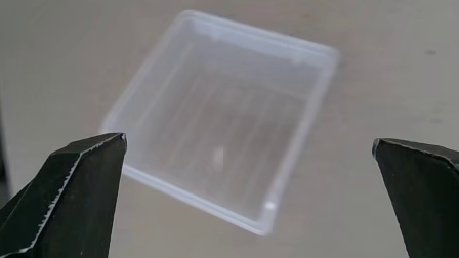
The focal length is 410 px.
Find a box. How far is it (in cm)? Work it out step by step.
Pixel: (223, 124)
Edge pixels: (135, 77), (302, 144)
Span in pixels = √((302 - 135)² + (144 - 77)²) = 180 px
True span ≈ 12.6 cm
Distance = focal length · true span / span in pixels = 410 · 12.6 / 180 = 28.7 cm
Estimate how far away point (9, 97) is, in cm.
29.1
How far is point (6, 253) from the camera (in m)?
0.057
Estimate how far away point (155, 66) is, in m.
0.292
